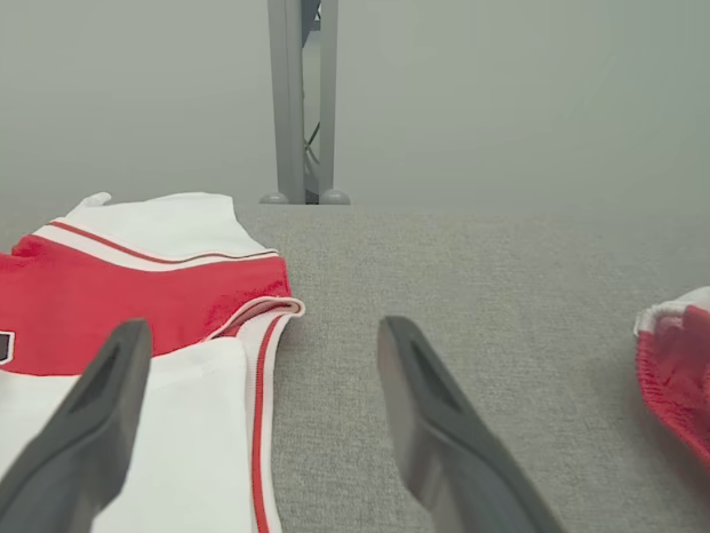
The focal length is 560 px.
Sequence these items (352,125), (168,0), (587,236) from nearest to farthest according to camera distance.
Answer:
1. (587,236)
2. (168,0)
3. (352,125)

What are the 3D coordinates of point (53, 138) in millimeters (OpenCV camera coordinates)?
(-379, -162, 663)

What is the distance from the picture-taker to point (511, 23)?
0.626 meters

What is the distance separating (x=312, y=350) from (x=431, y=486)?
18.7cm

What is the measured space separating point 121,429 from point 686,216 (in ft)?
1.478

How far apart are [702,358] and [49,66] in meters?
0.676

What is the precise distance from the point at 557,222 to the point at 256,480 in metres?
0.290

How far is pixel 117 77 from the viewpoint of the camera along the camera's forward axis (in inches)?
24.78

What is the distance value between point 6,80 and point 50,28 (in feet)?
0.301

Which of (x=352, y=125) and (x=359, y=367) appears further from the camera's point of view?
(x=352, y=125)

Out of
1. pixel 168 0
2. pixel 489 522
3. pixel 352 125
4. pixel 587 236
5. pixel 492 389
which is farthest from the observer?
pixel 352 125

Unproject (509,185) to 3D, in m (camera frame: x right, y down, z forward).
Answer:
(0.182, -0.097, 0.730)

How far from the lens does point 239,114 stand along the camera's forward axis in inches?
26.21

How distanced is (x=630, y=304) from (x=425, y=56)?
1.351ft

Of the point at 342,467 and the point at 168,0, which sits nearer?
the point at 342,467

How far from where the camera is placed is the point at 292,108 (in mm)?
670

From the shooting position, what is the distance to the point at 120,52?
24.26 inches

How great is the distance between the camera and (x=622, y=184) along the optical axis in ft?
2.392

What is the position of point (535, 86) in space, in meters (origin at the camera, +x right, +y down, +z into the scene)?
(0.192, -0.196, 0.664)

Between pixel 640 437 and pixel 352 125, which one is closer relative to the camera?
pixel 640 437

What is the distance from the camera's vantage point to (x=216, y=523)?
18.1cm

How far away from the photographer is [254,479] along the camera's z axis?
0.650 ft

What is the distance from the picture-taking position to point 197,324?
26.7 cm
